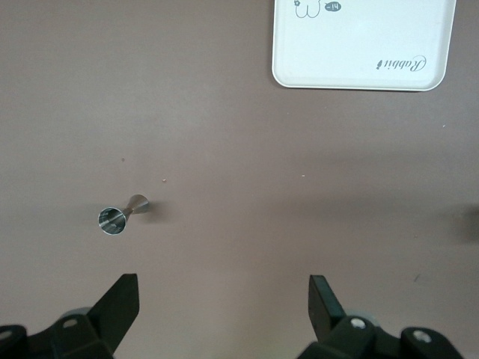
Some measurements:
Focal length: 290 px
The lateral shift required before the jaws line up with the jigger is 20.9 cm left.
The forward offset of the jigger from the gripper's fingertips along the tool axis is 32.4 cm.
